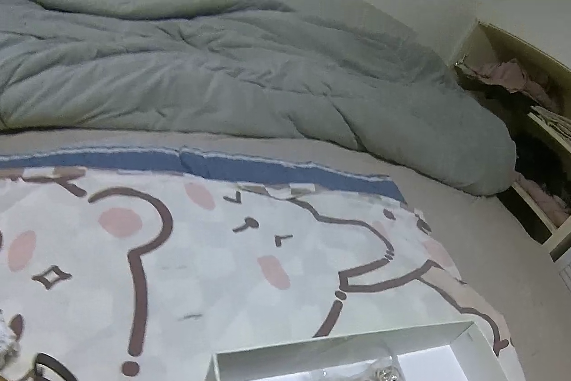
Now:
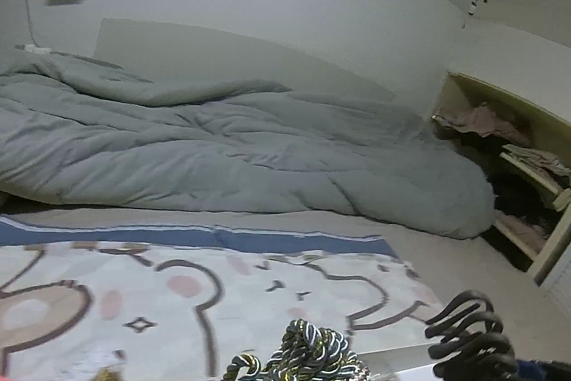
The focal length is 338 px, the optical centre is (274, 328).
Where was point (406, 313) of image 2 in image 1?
[414, 275]
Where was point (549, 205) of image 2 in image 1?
out of view
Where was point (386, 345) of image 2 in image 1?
[386, 317]
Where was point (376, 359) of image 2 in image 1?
[375, 340]
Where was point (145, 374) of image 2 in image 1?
[45, 350]
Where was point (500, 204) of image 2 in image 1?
[522, 167]
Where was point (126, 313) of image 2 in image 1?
[38, 261]
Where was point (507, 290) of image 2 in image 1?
[523, 261]
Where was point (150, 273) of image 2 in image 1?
[80, 206]
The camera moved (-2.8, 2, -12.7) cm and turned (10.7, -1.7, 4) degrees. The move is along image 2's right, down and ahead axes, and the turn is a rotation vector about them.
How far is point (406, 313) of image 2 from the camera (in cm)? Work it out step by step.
Same point in image 1: (414, 275)
Lens distortion: too large to triangulate
Depth by eye ≈ 56.0 cm
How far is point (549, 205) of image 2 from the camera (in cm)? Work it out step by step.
Same point in image 1: out of view, so can't triangulate
Depth by eye ≈ 99.1 cm
